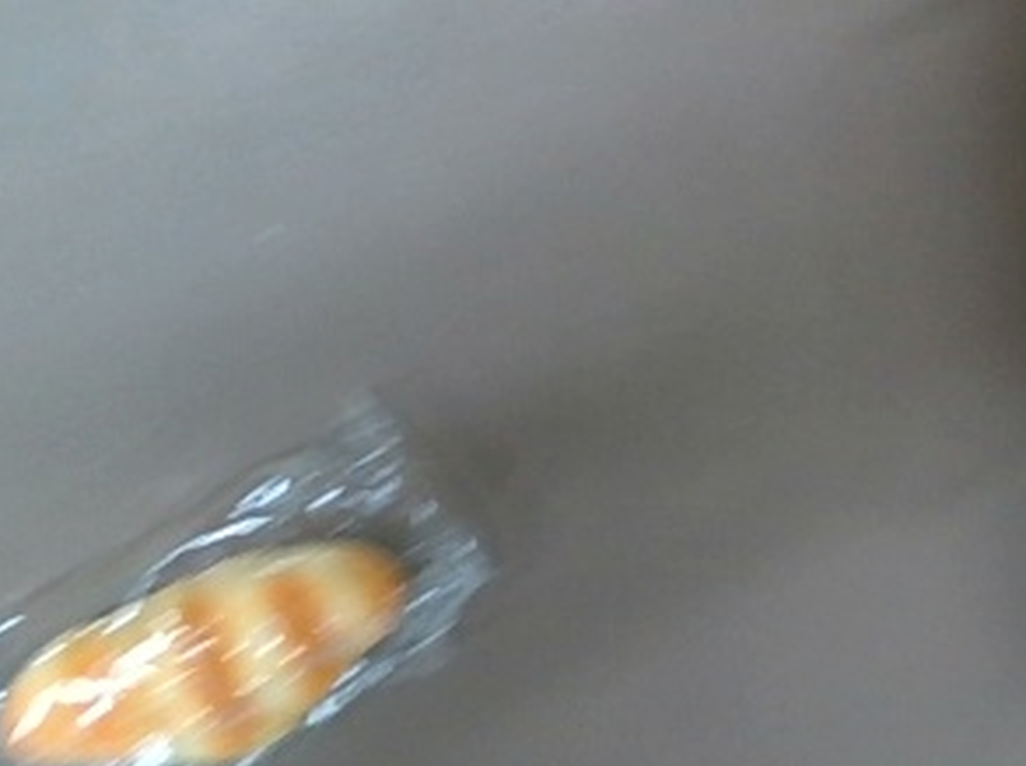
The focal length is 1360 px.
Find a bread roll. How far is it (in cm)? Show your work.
Position in the image: (229, 652)
Endpoints: (16, 761), (404, 575)
Size in the image = sqrt((404 - 16)^2 + (761 - 575)^2) = 430 px
Real size ≈ 14.3 cm
Distance = focal length * real size / size in the image = 1360 * 14.3 / 430 = 45.2 cm
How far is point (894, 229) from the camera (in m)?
0.513
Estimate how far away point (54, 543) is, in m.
0.455
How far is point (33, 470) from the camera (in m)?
0.449
